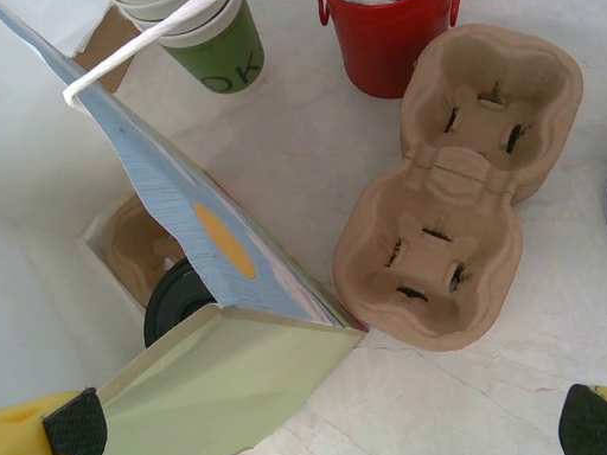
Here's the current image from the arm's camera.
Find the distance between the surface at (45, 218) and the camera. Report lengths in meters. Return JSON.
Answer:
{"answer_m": 0.339}
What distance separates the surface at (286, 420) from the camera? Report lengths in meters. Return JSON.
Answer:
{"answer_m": 0.349}
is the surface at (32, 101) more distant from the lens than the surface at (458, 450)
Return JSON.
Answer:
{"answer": false}
